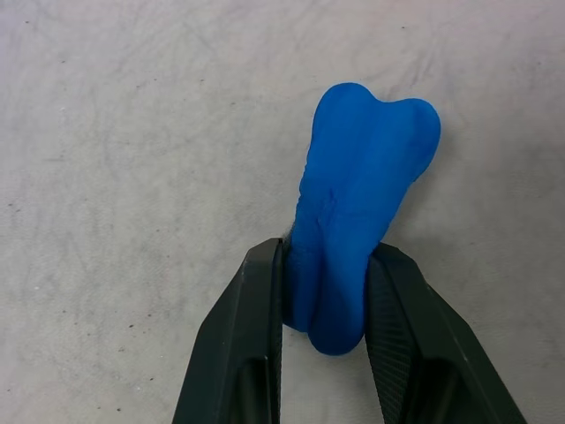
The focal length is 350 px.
Determine whether pixel (86, 50) is positioned at a distance of less than 27 centimeters from the camera. (yes/no)
Answer:
yes
Estimate the camera's range to pixel (120, 237).
Answer:
11.7 centimeters
What's the depth to pixel (141, 236)?
Answer:
11.7 centimeters
Between pixel (370, 83) and pixel (368, 196), what's closest to the camera?
Answer:
pixel (368, 196)
Is pixel (37, 134) more in the foreground than pixel (499, 301)? (yes/no)
Answer:
no
